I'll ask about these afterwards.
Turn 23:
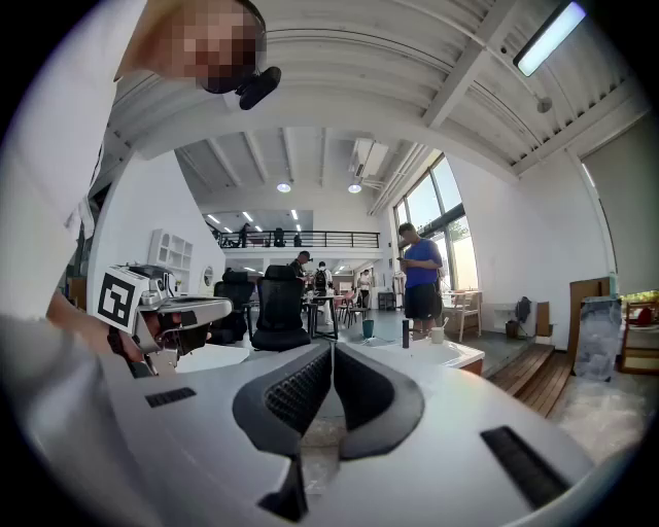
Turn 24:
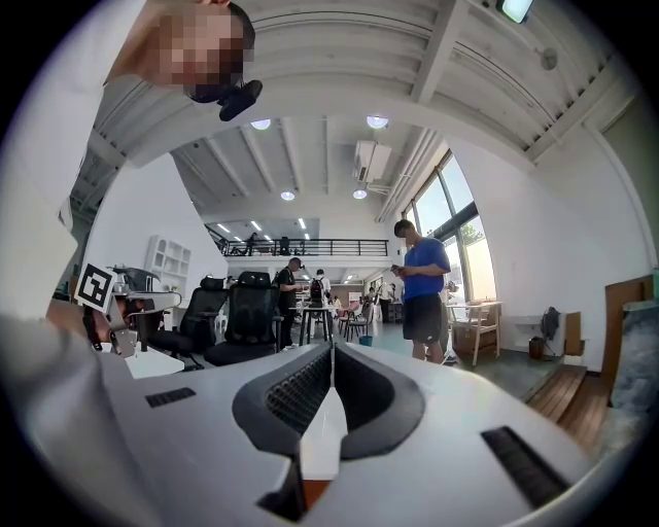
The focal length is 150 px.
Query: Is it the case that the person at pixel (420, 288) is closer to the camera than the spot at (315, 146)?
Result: Yes.
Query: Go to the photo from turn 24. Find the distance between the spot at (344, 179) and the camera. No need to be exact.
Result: The depth is 5.8 meters.
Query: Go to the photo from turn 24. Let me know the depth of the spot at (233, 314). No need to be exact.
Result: It's roughly 1.4 meters from the lens.
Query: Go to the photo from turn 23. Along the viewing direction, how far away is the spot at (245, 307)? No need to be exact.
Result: Close to 1.4 meters.
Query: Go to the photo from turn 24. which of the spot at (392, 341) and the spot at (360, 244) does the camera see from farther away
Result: The farther one is the spot at (360, 244).
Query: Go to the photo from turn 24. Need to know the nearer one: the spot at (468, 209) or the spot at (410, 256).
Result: The spot at (410, 256) is closer.
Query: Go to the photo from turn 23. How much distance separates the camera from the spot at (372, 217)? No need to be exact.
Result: The camera is 4.3 meters from the spot at (372, 217).
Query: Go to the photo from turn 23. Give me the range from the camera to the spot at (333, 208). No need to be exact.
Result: Approximately 4.0 meters.
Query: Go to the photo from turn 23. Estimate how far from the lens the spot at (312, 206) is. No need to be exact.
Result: Approximately 3.9 meters.
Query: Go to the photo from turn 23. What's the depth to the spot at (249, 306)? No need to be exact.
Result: It's 1.4 meters away.
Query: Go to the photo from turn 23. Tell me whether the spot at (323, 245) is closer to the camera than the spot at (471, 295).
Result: No.
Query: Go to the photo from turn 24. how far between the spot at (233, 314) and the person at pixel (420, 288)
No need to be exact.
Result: Best guess: 1.8 meters.
